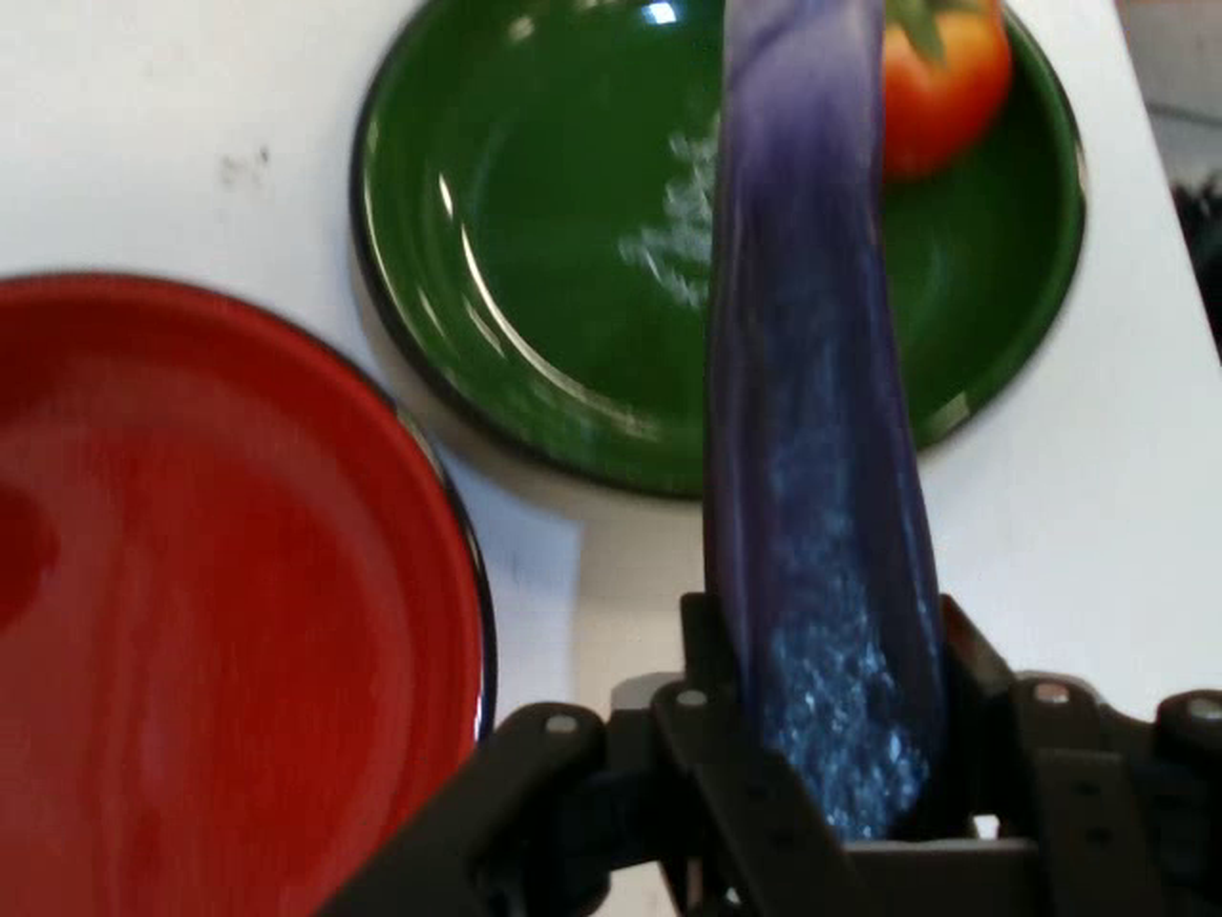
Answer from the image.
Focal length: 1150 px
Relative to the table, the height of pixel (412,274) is 0.023 metres.
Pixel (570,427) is 0.017 metres above the table.
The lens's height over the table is 0.337 metres.
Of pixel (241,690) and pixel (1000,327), pixel (1000,327) is higher.
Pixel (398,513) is 0.021 metres above the table.
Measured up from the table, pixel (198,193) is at 0.000 metres.
